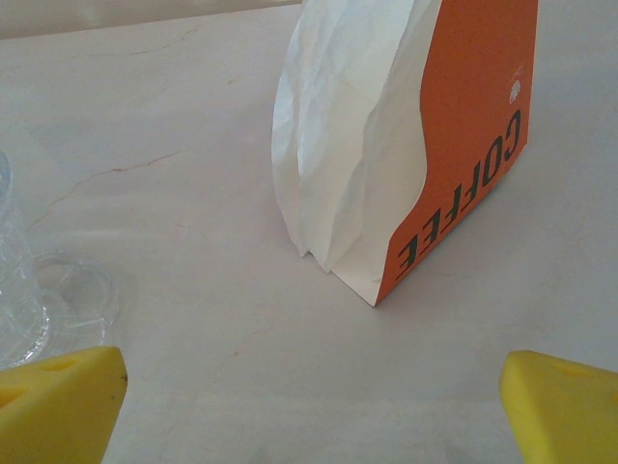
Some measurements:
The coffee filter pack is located eight centimetres from the end effector's fingertips.
